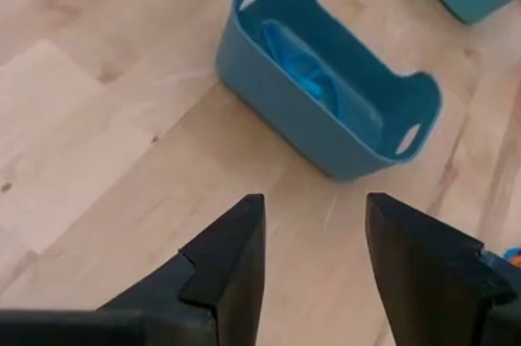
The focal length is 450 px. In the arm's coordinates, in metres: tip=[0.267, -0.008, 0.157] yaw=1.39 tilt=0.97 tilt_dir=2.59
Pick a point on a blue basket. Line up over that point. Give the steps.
Blue basket: at (349, 110)
Spot straight below the gripper: (145, 318)
Offset right in the picture ≈ 0.137 m
Offset up in the picture ≈ 0.164 m
Picture right, in the arm's axes = (cos(yaw), sin(yaw)) = (cos(1.39), sin(1.39)) = (0.180, 0.984)
Picture up, in the arm's axes = (-sin(yaw), cos(yaw)) = (-0.984, 0.180)
Move = offset right * picture right + offset up * picture up = 0.137 * (0.180, 0.984) + 0.164 * (-0.984, 0.180) = (-0.137, 0.164) m
New position = tip + move = (0.267, -0.008) + (-0.137, 0.164) = (0.130, 0.156) m
Length of the move = sqrt((-0.137)^2 + 0.164^2) = 0.214 m
Lined up before the move (within 0.02 m)? 0.214 >= 0.02, so no
